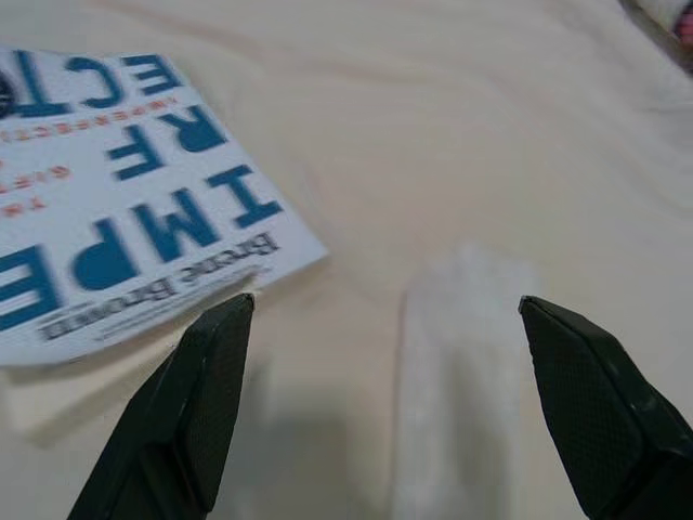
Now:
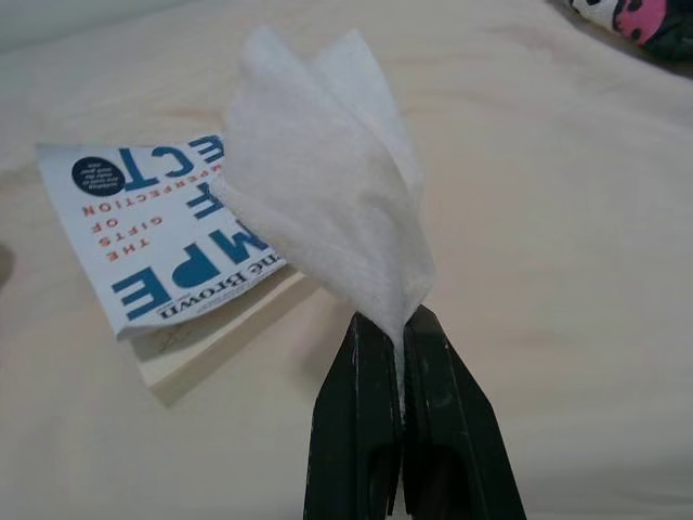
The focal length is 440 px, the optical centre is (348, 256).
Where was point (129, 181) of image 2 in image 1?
[26, 103]
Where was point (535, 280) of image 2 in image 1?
hidden
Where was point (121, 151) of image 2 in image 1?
[19, 54]
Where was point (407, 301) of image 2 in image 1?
moved
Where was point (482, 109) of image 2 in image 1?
[506, 99]
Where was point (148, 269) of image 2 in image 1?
[37, 248]
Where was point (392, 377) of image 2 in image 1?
on the gripper
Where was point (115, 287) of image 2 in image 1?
out of view
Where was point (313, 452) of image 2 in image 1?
on the gripper
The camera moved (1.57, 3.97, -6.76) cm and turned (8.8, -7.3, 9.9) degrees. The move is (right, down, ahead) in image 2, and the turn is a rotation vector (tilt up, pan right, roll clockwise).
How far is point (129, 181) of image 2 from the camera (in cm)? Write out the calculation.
Same point in image 1: (26, 103)
Lens distortion: small
Without the rotation = (26, 103) rotated by (-8.8, 7.3, -9.9) degrees = (100, 230)
Parallax in y = 230 - 181 = 49 px
Pixels from centre = 230 - 256 = -26 px
Depth = (focal length × move down - pixels from centre × move ahead) / parallax = (440 × 3.97 - (-26) × (-6.76)) / 49 = (1746.8 - 175.76) / 49 = 1571.04 / 49 = 32.1 cm
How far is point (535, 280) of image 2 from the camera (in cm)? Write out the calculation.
Same point in image 1: hidden, so can't triangulate
Depth by eye ≈ 22.9 cm
